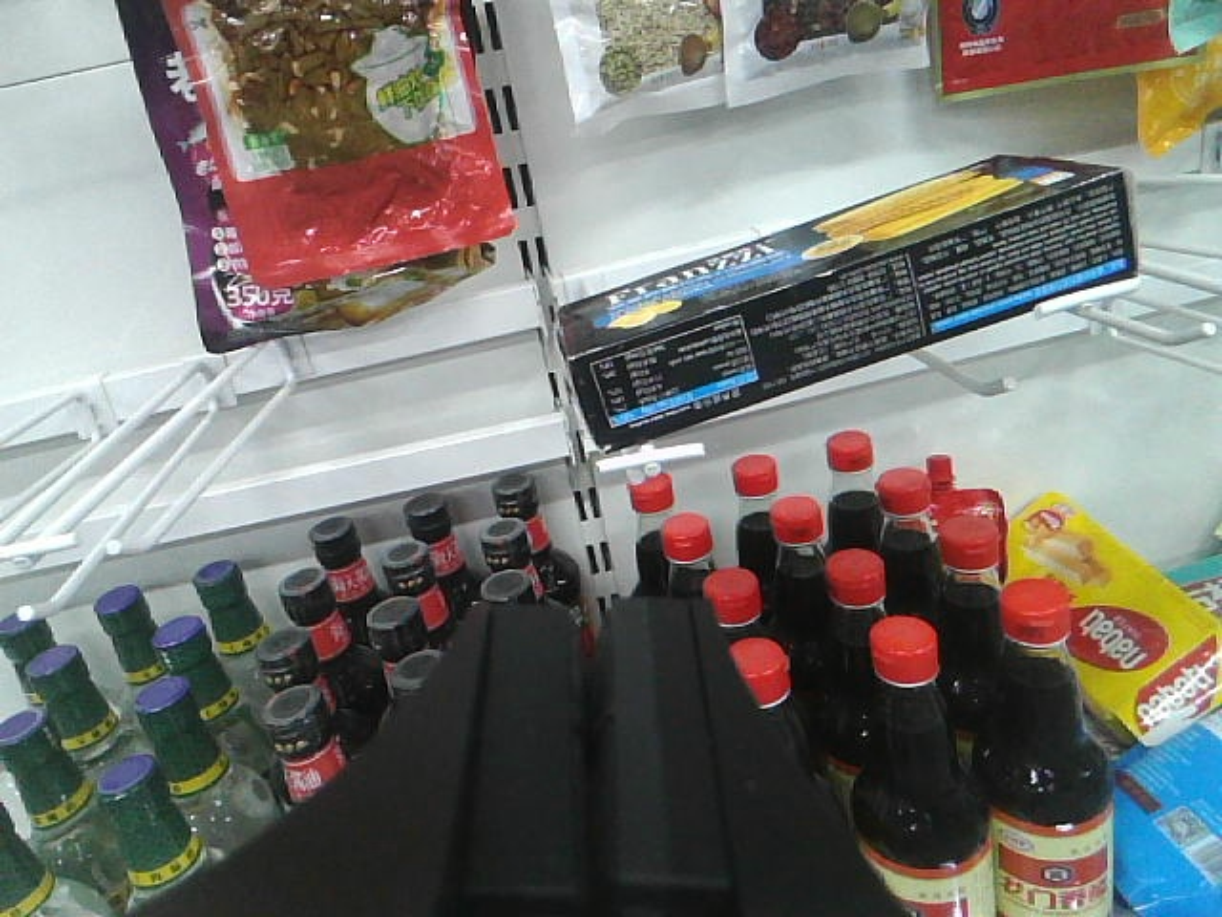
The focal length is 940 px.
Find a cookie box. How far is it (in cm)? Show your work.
Pixel: (858, 279)
Endpoints: (571, 379), (1131, 199)
Span in pixels = √((1131 - 571)² + (379 - 199)²) = 588 px
Real span ≈ 19.8 cm
Depth = focal length · real span / span in pixels = 940 · 19.8 / 588 = 31.7 cm
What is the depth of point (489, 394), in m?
0.672
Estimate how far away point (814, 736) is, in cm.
53.1
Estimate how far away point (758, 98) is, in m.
0.578
